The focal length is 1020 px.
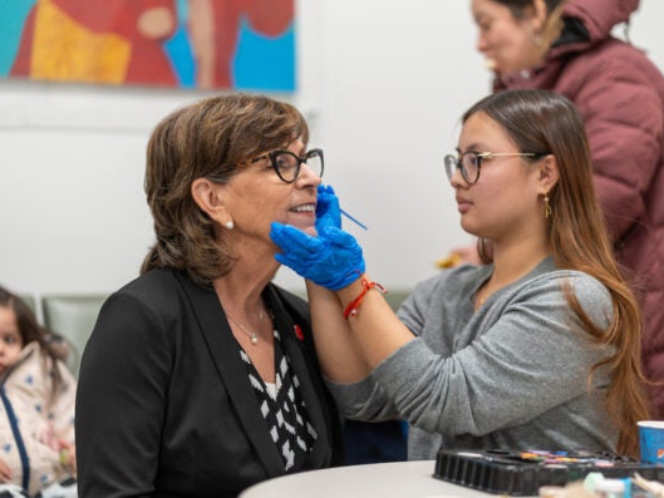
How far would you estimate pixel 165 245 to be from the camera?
73.0 inches

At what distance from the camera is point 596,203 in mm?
2007

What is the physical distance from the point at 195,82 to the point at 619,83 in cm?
139

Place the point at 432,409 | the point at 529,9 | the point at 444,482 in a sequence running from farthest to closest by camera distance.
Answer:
the point at 529,9, the point at 432,409, the point at 444,482

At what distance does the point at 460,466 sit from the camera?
58.3 inches

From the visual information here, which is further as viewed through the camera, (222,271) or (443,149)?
(443,149)

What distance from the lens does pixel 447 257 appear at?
3364mm

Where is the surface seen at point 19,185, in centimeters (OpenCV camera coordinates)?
(-95, -19, 309)

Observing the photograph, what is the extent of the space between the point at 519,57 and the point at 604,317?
1080mm

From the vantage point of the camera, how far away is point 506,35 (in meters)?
2.72

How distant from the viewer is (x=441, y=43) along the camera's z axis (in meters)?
3.56

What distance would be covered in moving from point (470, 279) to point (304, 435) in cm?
53

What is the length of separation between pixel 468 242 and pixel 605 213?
124 cm

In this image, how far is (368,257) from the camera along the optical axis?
3.45 metres

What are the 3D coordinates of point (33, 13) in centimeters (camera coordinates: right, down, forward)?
(-91, -72, 309)

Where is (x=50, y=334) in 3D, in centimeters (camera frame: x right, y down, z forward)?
(-77, 23, 280)

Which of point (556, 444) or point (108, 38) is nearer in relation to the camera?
point (556, 444)

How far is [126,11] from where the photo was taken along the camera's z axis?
3.18m

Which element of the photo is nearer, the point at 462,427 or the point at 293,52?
the point at 462,427

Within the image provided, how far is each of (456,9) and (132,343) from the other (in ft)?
7.52

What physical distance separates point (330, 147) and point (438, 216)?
1.50 ft

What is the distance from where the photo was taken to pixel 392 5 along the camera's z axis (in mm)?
3494

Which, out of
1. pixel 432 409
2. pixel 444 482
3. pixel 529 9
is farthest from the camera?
pixel 529 9
